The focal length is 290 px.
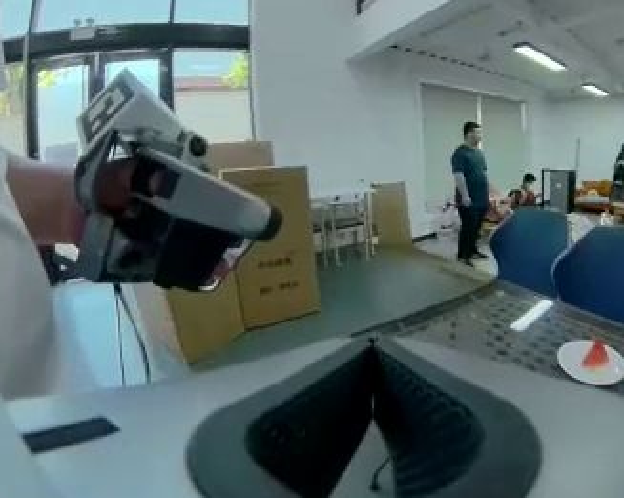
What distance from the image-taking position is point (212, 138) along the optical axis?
3.021 metres

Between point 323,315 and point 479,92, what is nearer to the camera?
point 323,315

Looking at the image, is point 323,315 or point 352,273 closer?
point 323,315

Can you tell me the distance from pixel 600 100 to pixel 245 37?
227.93 inches

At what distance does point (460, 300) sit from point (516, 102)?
17.711 feet

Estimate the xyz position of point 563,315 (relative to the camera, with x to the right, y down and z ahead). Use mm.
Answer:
(687, 220, 617)

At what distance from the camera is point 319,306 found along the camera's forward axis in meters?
2.247

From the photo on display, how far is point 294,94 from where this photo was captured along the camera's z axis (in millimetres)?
2934

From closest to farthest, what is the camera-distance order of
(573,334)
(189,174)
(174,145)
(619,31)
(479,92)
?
(189,174)
(174,145)
(573,334)
(619,31)
(479,92)

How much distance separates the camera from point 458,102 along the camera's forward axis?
369.4cm

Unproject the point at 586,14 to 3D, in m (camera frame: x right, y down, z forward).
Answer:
(2.491, -2.179, 1.338)

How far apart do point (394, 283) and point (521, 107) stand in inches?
183.48

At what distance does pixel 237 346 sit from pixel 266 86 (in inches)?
99.00

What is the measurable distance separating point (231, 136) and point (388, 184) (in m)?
1.977

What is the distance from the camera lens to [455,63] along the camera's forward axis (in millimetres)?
3418

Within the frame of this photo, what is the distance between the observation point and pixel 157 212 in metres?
0.209

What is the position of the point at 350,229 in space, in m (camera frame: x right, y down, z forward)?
(0.433, -0.216, 3.307)

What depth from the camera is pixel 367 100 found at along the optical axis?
126.34 inches

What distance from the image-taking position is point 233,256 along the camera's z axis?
23.7 cm

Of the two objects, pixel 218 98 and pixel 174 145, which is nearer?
pixel 174 145

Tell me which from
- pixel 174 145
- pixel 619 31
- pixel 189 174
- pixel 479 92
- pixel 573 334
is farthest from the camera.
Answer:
pixel 479 92

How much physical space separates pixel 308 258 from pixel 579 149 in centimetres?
538.7

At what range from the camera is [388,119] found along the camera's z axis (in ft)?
11.060
